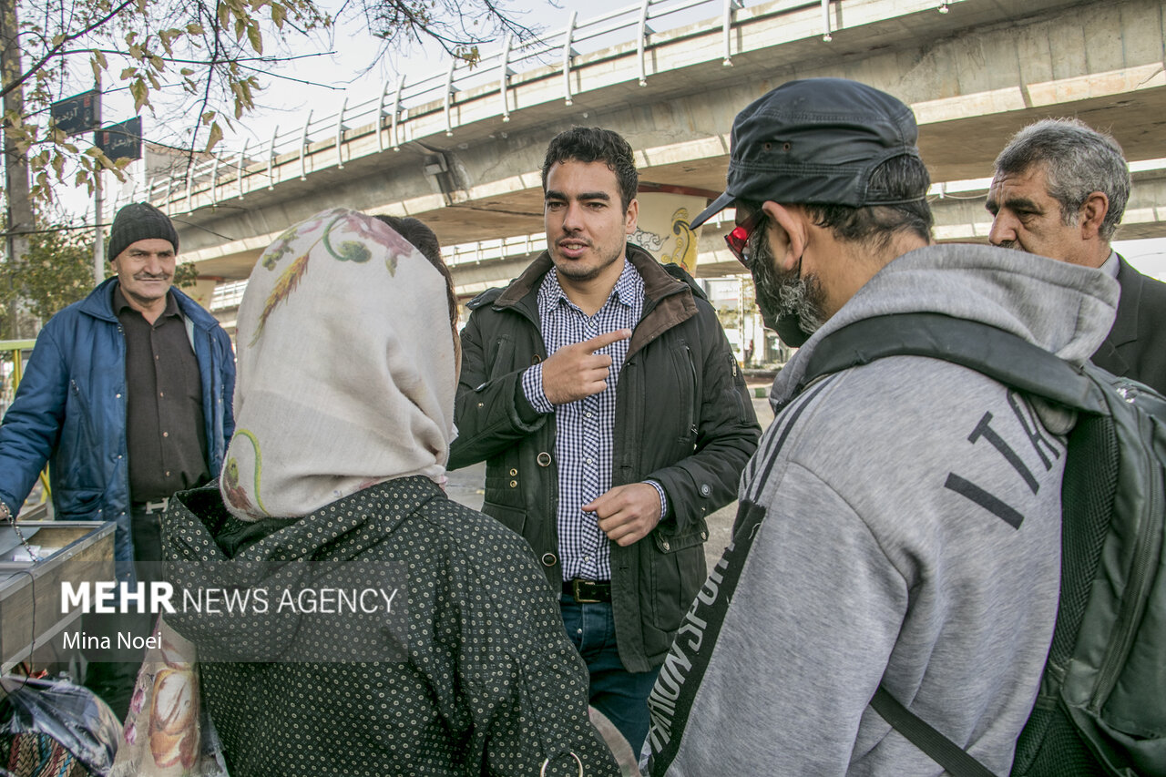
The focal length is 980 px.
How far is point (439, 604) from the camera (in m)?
1.057
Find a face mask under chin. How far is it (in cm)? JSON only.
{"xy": [783, 296], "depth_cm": 105.7}
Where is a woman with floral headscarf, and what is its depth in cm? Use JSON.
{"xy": [364, 546], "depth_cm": 105.3}
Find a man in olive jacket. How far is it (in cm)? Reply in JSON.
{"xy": [603, 422], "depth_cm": 170.7}
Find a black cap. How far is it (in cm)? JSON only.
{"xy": [815, 146], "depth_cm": 98.0}
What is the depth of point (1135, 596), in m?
0.853
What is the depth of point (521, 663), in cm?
104.3
